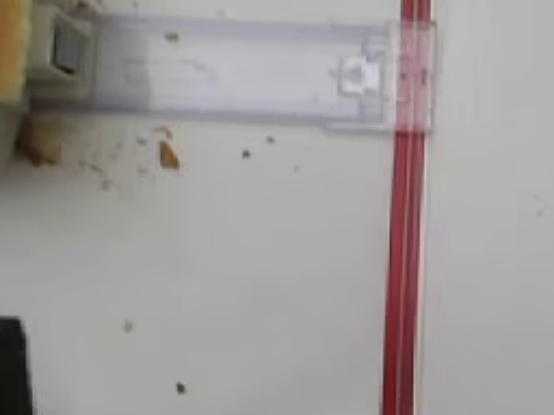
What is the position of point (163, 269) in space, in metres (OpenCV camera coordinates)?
(-0.037, 0.020, 0.356)

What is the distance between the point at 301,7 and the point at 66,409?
0.152 m

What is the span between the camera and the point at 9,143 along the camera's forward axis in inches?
13.26

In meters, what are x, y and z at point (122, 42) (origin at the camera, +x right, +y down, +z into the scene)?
(-0.053, -0.057, 0.364)

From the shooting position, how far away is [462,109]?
352mm

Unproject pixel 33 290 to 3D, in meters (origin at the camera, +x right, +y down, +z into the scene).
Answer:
(-0.079, 0.026, 0.359)

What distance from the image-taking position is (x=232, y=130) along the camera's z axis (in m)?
0.358

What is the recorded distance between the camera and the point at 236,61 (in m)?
0.360

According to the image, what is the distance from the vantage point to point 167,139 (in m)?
0.360

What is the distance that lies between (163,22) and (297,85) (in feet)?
0.168

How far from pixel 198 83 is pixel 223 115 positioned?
0.047 ft

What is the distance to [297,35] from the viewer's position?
1.176ft

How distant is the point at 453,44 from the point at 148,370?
0.147 metres

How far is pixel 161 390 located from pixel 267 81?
0.106m

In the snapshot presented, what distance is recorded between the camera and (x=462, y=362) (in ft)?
1.131

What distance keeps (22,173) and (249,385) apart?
0.338ft

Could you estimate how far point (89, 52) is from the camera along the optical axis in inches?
14.08

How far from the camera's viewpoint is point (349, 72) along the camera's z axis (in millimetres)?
356
